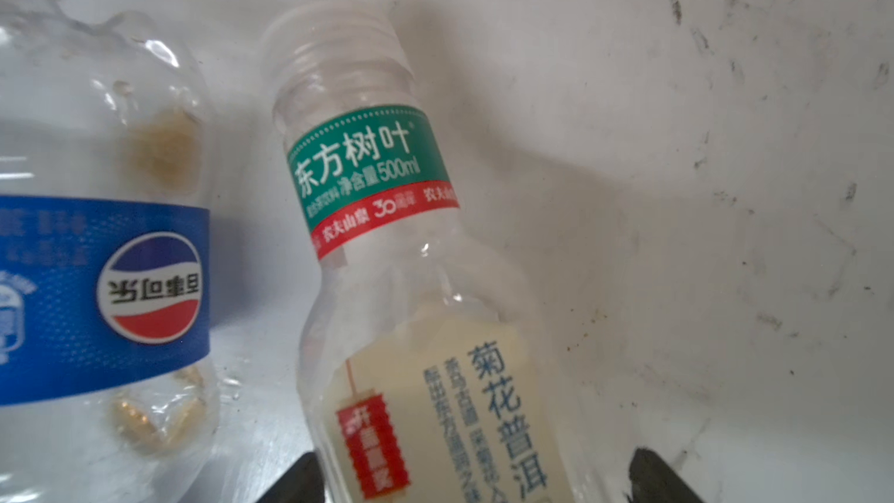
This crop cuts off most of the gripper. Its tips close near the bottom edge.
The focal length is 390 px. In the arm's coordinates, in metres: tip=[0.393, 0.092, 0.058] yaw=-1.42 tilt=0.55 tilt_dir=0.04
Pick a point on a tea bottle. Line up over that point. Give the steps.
Tea bottle: pixel (449, 395)
Going straight down, the gripper lands at: (476, 478)
Gap right in the picture ≈ -0.007 m
Gap up in the picture ≈ 0.023 m
Picture right, in the arm's axes = (cos(yaw), sin(yaw)) = (cos(-1.42), sin(-1.42)) = (0.150, -0.989)
Picture up, in the arm's axes = (-sin(yaw), cos(yaw)) = (0.989, 0.150)
Move = gap right × picture right + gap up × picture up = -0.007 × (0.150, -0.989) + 0.023 × (0.989, 0.150) = (0.022, 0.010) m
Goal = tip + move = (0.393, 0.092) + (0.022, 0.010) = (0.415, 0.102) m
Length of the move = √(0.022² + 0.010²) = 0.024 m
Lined up before moving (within 0.02 m)? 0.024 ≥ 0.02, so no
